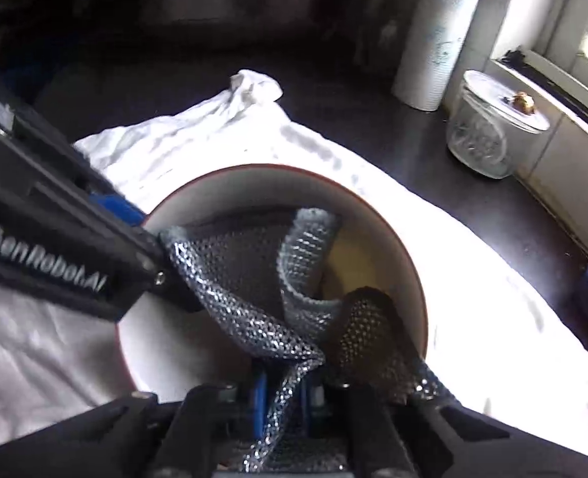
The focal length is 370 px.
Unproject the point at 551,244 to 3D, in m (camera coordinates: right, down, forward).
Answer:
(0.252, -0.001, 0.309)

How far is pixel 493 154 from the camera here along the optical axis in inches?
13.59

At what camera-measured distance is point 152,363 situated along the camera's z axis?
5.02 inches

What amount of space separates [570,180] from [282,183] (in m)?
0.380

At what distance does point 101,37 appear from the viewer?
40.5 centimetres

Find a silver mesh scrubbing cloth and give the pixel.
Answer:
(233, 284)

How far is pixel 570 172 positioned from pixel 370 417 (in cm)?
40.4

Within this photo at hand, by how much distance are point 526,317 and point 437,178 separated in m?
0.160

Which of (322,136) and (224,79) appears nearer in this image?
(322,136)

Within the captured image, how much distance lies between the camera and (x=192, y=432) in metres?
0.066

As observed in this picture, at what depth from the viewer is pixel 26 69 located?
0.497 metres

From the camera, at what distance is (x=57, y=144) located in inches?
4.70

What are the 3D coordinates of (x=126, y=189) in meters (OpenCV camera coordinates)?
(-0.116, -0.037, 0.246)

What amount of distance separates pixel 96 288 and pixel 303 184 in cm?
6.8

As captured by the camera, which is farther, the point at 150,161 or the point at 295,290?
the point at 150,161

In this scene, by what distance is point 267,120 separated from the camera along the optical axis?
0.332 meters

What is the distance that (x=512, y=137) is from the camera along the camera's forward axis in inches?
12.66

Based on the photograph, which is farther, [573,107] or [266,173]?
[573,107]
